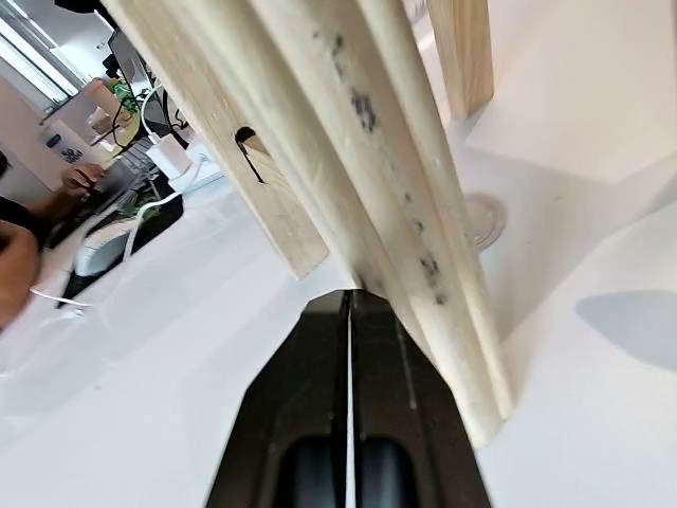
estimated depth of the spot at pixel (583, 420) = 0.132 meters
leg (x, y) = (406, 202)
